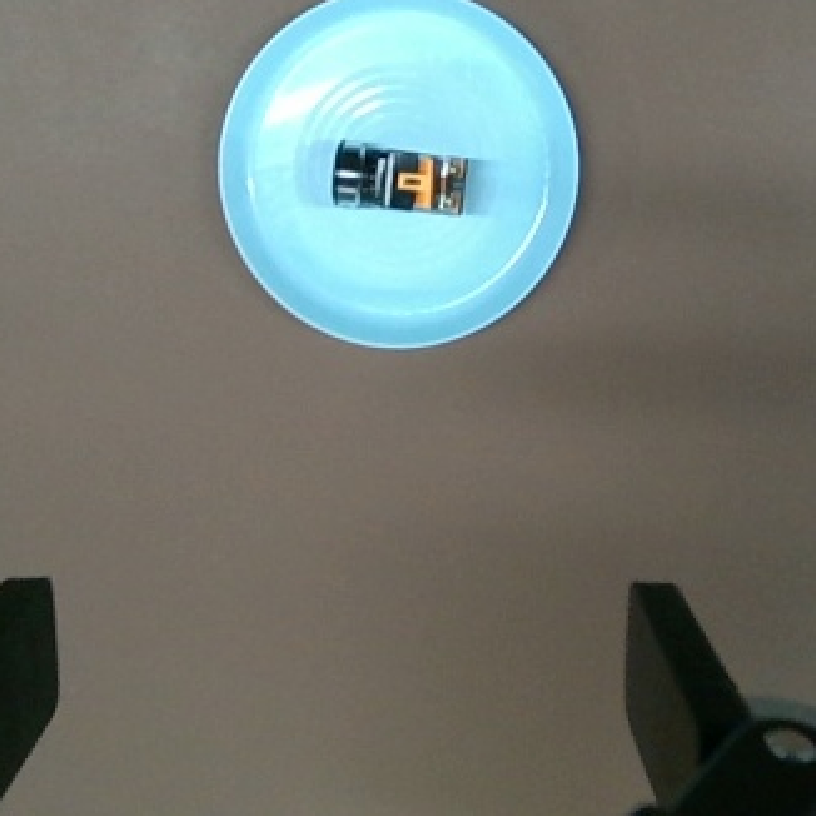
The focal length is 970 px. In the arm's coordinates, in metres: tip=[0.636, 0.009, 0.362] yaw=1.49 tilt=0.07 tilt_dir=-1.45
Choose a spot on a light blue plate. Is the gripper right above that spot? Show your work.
Light blue plate: pixel (399, 68)
Going straight down, the gripper lands at: (429, 317)
Error right in the image ≈ -0.015 m
Error up in the image ≈ 0.130 m
Image right, in the arm's axes = (cos(yaw), sin(yaw)) = (cos(1.49), sin(1.49)) = (0.081, 0.997)
Image up, in the arm's axes = (-sin(yaw), cos(yaw)) = (-0.997, 0.081)
Move = error right × image right + error up × image up = -0.015 × (0.081, 0.997) + 0.130 × (-0.997, 0.081) = (-0.131, -0.004) m
New position = tip + move = (0.636, 0.009) + (-0.131, -0.004) = (0.505, 0.005) m
Length of the move = √((-0.131)² + (-0.004)²) = 0.131 m
Lined up (within 0.02 m)? 0.131 ≥ 0.02, so no
